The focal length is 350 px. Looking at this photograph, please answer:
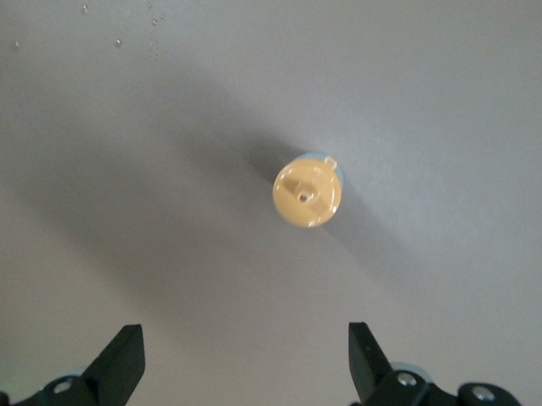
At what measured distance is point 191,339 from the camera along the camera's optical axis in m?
0.470

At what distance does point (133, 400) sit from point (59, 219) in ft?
0.914

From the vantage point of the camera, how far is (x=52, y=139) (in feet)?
1.542

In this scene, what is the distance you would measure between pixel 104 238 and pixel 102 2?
12.08 inches

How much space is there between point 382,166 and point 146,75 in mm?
314

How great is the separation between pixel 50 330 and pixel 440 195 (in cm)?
56.5

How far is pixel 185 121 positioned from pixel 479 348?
450 millimetres

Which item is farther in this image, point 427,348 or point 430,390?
point 427,348

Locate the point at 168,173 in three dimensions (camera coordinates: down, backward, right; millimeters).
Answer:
(-38, -448, -132)

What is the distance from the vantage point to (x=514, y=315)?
1.308ft

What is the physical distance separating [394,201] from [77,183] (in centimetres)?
41.4

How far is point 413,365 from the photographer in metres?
0.424

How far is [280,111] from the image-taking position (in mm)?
416

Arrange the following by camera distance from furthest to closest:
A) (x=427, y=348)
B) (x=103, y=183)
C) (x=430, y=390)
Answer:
1. (x=103, y=183)
2. (x=427, y=348)
3. (x=430, y=390)

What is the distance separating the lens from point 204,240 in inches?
17.73

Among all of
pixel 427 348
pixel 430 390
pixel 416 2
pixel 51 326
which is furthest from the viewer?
pixel 51 326

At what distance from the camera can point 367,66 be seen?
0.394 metres

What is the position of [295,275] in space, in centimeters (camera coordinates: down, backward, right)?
(9.0, -43.6, 3.0)

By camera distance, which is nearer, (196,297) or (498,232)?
(498,232)

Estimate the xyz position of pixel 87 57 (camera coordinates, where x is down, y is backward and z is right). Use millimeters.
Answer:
(-191, -448, -239)

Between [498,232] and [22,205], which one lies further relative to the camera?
[22,205]

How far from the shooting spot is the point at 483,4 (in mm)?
368

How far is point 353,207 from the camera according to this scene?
41.5cm
